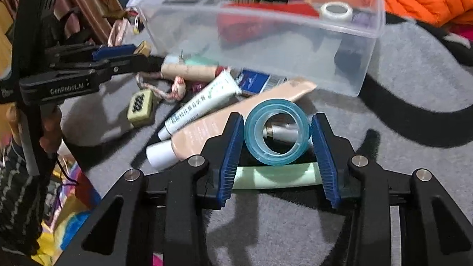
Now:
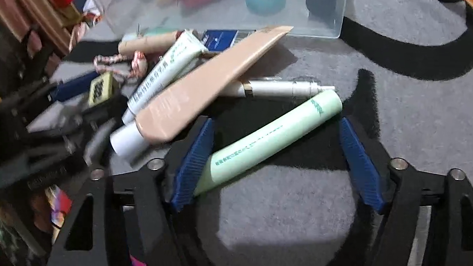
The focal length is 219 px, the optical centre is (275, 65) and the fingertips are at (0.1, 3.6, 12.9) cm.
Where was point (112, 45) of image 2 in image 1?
[154, 60]
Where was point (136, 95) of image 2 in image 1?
[174, 117]
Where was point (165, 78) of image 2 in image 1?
[201, 110]
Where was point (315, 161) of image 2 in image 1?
[312, 202]
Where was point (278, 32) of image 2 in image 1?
[304, 88]
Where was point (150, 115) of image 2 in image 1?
[184, 138]
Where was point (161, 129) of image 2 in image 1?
[191, 151]
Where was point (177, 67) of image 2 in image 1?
[213, 102]
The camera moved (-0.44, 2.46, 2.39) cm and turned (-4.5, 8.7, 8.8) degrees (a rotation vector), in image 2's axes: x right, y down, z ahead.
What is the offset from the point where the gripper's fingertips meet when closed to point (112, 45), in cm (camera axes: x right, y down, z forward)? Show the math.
Same point in image 1: (154, 60)
Lens distortion: too large to triangulate
Depth by eye ≈ 20.4 cm
Right of the camera ≈ -19.1 cm
Down from the camera ≈ -2.4 cm
Offset = (right, down, depth) − fingertips = (-19.1, -2.4, 20.4) − (0.1, 3.6, 12.9) = (-19.2, -6.0, 7.5) cm
Between the fingers? no
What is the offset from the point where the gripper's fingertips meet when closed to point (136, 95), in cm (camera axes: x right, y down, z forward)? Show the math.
Same point in image 1: (174, 117)
Lens distortion: too large to triangulate
Depth by eye ≈ 13.1 cm
Right of the camera ≈ -9.8 cm
Down from the camera ≈ 2.1 cm
Offset = (right, down, depth) − fingertips = (-9.8, 2.1, 13.1) − (0.1, 3.6, 12.9) = (-9.9, -1.5, 0.2) cm
Between the fingers? no
